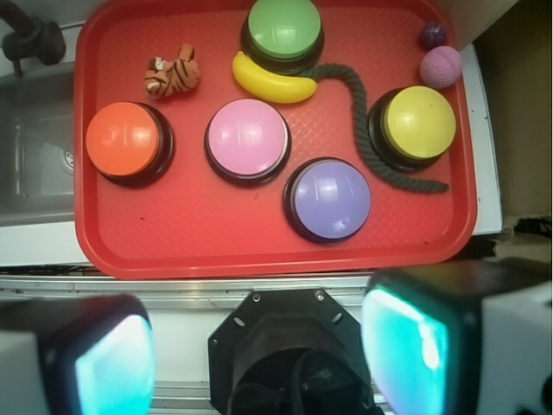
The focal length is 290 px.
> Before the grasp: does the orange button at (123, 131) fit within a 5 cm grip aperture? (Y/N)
N.
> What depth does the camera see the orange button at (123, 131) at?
About 26.3 cm.
